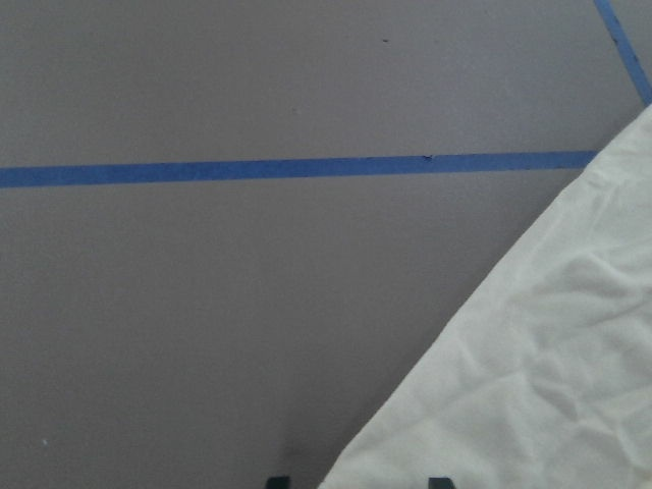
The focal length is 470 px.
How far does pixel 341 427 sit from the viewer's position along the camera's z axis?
17.0 cm

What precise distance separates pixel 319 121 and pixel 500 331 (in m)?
0.125

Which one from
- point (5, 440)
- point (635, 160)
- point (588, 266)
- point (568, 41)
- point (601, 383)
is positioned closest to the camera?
point (5, 440)

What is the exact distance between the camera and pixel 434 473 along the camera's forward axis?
0.164 metres

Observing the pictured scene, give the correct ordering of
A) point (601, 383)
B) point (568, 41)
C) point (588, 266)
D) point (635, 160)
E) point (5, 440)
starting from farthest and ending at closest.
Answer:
point (568, 41) → point (635, 160) → point (588, 266) → point (601, 383) → point (5, 440)

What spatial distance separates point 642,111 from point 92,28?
0.290 metres

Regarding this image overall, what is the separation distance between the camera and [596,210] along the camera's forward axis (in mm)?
217

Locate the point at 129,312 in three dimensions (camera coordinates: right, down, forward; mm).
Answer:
(-74, 25, 179)

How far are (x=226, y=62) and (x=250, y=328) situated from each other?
137 millimetres

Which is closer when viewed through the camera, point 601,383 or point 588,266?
point 601,383

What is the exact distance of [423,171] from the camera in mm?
221

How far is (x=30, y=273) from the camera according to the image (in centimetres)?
18.1

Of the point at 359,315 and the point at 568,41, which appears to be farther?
the point at 568,41

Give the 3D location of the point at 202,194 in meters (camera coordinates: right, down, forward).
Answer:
(-0.053, -0.023, 0.204)

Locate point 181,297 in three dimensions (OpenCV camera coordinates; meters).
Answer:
(-0.056, 0.020, 0.184)

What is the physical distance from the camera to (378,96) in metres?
0.238

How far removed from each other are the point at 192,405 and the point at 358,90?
165mm

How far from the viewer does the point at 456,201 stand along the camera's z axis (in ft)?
0.708

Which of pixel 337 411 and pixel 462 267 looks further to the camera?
pixel 462 267

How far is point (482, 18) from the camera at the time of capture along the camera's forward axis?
271 millimetres

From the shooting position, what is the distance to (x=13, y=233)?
18.8cm

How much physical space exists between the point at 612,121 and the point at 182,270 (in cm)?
22.8

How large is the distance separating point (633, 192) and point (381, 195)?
0.399ft
